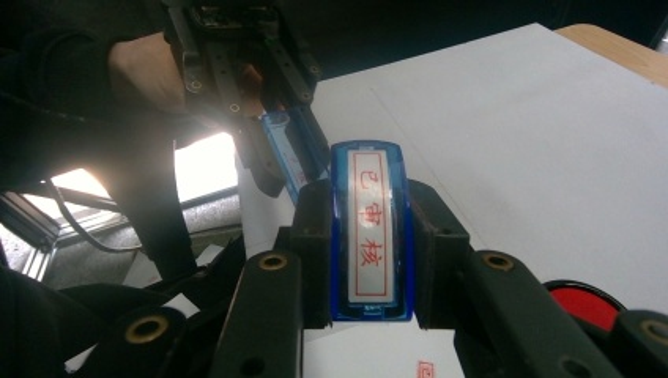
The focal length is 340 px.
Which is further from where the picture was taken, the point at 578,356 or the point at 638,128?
the point at 638,128

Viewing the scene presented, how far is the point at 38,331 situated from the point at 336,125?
33.4 centimetres

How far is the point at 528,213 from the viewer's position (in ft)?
0.993

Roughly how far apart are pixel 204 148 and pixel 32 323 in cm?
133.9

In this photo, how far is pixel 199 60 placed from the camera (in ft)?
0.591

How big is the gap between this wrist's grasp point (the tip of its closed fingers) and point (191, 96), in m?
0.120

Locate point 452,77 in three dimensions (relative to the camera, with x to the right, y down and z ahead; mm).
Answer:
(161, -149, 459)

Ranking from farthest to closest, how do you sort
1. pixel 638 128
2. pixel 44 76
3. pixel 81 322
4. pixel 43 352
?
pixel 638 128, pixel 81 322, pixel 44 76, pixel 43 352

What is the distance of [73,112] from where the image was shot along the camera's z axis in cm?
27.4

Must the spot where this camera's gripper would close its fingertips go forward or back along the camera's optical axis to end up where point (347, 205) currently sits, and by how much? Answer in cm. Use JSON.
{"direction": "back", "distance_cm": 2.3}

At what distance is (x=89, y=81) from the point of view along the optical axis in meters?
0.259

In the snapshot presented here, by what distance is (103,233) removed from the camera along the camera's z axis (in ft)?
4.252

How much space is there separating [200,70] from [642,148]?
0.406 m

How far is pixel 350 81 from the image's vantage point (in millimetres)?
490

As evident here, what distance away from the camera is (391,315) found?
8.5 centimetres

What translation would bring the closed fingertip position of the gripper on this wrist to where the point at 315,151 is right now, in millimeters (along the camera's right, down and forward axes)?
(-19, -27, 78)

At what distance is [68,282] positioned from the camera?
1.164 meters

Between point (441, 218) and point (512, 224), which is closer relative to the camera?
point (441, 218)

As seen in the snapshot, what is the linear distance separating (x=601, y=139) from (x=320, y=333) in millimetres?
341

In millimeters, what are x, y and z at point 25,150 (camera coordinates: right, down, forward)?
(-256, -32, 283)

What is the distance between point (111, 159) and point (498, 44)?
530 mm

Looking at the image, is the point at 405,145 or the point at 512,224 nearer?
the point at 512,224

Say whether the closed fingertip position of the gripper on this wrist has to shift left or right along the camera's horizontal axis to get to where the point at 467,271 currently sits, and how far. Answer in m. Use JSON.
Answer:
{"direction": "right", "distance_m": 0.019}

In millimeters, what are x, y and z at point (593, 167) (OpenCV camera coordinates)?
(251, -20, 328)

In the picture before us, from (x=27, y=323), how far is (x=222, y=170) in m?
1.189

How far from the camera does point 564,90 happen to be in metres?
0.411

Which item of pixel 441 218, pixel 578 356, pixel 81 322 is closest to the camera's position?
pixel 578 356
